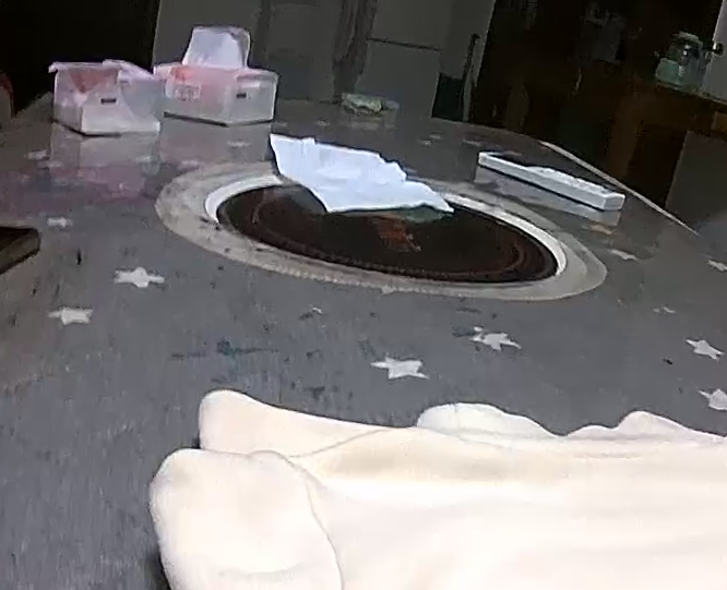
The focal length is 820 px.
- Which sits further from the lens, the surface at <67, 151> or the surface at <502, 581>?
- the surface at <67, 151>
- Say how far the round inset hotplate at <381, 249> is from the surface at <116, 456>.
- 0.297 metres
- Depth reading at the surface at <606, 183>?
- 0.915 metres
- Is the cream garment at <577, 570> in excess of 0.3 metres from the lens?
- nope
